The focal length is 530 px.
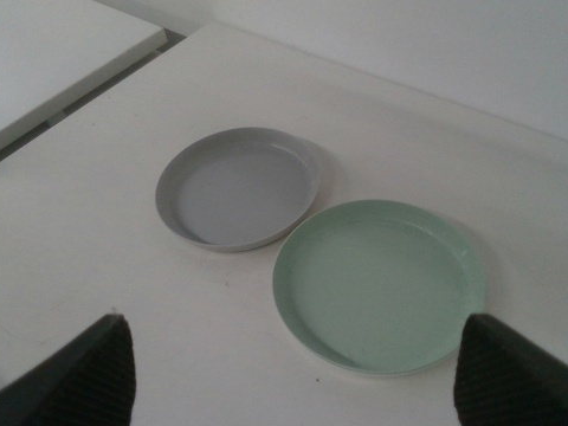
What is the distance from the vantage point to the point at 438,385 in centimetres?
42.5

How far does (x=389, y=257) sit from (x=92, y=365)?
439 millimetres

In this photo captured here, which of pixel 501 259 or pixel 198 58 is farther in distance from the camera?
pixel 198 58

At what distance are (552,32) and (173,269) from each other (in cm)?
43.4

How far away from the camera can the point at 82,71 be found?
0.787 meters

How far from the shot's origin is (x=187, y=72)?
0.768 meters

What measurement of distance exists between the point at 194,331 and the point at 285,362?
8.8 cm

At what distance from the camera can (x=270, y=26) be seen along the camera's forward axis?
31.03 inches

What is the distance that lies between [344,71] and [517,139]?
9.50 inches

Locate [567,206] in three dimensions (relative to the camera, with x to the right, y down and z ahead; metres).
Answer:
(0.275, -0.006, 0.536)

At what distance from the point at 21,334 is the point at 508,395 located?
493 mm

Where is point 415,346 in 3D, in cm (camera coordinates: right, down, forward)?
(10.8, 10.9, 44.5)

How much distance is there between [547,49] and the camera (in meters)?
0.544

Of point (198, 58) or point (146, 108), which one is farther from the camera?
point (198, 58)

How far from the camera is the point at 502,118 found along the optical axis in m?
0.632

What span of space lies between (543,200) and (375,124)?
203 mm

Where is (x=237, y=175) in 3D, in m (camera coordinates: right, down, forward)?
(-0.053, -0.043, 0.607)

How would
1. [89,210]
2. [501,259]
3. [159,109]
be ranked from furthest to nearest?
1. [159,109]
2. [89,210]
3. [501,259]

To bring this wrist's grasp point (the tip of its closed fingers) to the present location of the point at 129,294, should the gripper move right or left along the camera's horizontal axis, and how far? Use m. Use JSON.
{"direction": "left", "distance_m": 0.151}

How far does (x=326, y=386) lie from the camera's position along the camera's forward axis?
1.416 ft

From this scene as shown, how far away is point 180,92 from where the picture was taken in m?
0.737

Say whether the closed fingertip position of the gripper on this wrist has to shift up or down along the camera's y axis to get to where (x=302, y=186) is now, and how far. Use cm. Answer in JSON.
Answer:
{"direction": "up", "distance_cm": 6.2}

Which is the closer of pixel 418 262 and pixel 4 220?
pixel 418 262

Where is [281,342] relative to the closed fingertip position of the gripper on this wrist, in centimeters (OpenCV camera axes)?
(-0.5, 7.9, 34.2)

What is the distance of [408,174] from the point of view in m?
0.587

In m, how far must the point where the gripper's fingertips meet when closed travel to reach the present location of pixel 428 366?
0.333

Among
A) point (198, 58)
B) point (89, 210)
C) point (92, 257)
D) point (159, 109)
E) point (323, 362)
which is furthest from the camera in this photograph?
point (198, 58)
